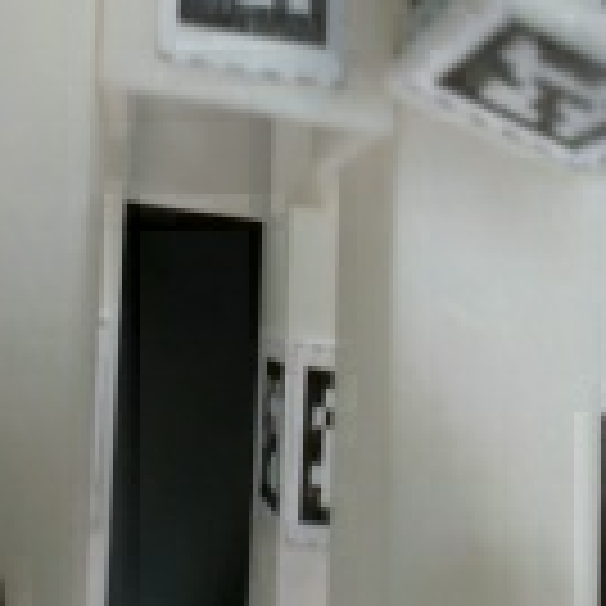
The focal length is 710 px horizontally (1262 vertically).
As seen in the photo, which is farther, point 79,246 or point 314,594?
point 314,594

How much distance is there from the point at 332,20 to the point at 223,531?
0.14m

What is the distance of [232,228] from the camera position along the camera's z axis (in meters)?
0.20

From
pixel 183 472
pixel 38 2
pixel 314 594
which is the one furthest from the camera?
pixel 183 472

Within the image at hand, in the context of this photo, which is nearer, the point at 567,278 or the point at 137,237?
the point at 567,278

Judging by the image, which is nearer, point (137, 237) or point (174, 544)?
point (137, 237)

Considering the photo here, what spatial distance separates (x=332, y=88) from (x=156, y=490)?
0.14 m

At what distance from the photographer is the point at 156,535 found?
8.60 inches

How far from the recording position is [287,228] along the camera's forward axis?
19.5 centimetres

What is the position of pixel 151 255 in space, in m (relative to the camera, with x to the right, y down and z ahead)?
(-0.043, -0.008, 0.199)

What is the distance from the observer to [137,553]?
0.717ft

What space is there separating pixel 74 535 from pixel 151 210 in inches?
4.22

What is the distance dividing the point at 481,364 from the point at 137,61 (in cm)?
5.1

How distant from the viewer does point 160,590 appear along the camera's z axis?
22.3cm

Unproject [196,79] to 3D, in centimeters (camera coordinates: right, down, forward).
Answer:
(-1.4, -1.6, 9.1)

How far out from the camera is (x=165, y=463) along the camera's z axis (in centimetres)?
21.4

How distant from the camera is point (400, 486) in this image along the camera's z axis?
0.10 m

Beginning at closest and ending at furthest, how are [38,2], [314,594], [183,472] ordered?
[38,2], [314,594], [183,472]

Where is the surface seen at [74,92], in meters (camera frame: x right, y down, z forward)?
(-0.030, -0.016, 0.093)

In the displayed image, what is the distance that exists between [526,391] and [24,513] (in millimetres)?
68

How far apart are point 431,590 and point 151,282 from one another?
121mm

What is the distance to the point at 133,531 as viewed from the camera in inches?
8.53

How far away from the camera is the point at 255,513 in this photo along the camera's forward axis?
21.1 cm
